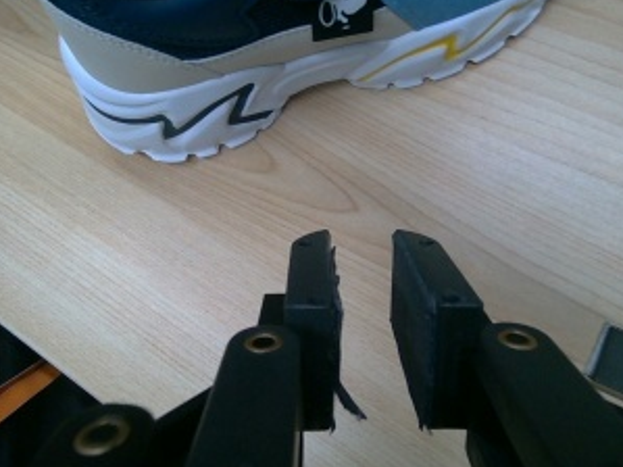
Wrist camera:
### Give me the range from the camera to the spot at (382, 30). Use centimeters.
16.0 cm.

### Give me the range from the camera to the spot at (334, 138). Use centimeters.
19.2 cm.

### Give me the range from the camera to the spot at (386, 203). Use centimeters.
18.2 cm.

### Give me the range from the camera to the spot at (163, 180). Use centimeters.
20.2 cm.

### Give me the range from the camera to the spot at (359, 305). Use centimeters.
17.5 cm.

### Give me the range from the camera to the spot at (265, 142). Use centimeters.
19.7 cm.

